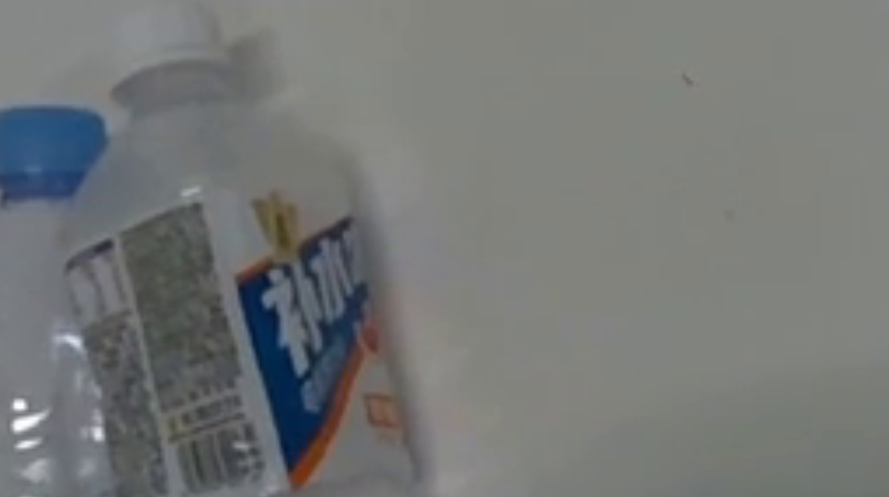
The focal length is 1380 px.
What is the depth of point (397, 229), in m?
0.353
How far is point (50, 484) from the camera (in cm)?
36.7
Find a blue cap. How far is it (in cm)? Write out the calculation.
Pixel: (43, 145)
Opposite edges: (49, 106), (49, 194)
Apparent size = 194 - 106 = 88 px
True size: about 2.3 cm
Distance = focal length * true size / apparent size = 1380 * 2.3 / 88 = 36.1 cm
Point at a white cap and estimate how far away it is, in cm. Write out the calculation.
Pixel: (176, 33)
Opposite edges: (117, 48), (220, 27)
Apparent size = sqrt((220 - 117)^2 + (48 - 27)^2) = 105 px
True size: about 2.8 cm
Distance = focal length * true size / apparent size = 1380 * 2.8 / 105 = 36.8 cm
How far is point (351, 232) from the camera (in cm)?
34.5
